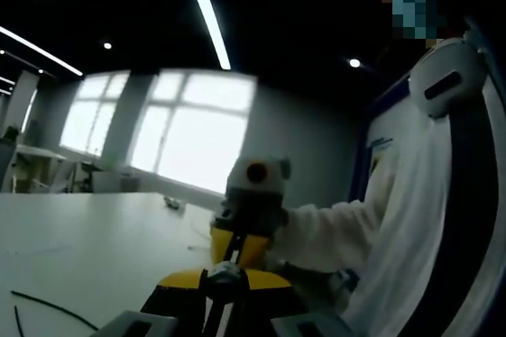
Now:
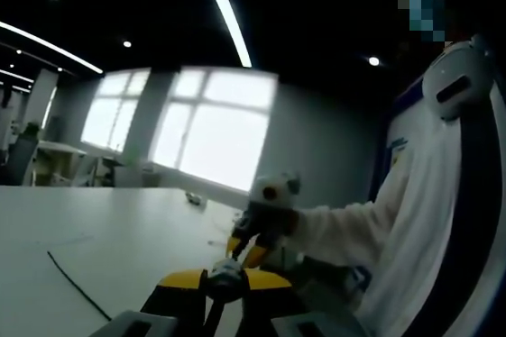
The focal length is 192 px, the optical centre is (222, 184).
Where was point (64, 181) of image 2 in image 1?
[43, 187]
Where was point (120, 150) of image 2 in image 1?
[98, 155]
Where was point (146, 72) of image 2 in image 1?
[125, 75]
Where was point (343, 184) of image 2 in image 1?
[322, 184]
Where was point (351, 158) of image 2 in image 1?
[330, 158]
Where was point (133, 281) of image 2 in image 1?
[114, 290]
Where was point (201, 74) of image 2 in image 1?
[180, 76]
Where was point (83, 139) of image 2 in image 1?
[62, 143]
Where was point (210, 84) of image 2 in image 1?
[189, 86]
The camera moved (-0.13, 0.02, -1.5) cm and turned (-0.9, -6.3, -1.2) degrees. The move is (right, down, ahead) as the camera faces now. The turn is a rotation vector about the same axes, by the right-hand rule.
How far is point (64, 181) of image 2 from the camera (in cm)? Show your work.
Same point in image 1: (43, 187)
Lens distortion: too large to triangulate
Estimated depth ≈ 143.1 cm
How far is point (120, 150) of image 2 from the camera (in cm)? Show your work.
Same point in image 1: (98, 155)
Lens distortion: too large to triangulate
Estimated depth ≈ 303.7 cm
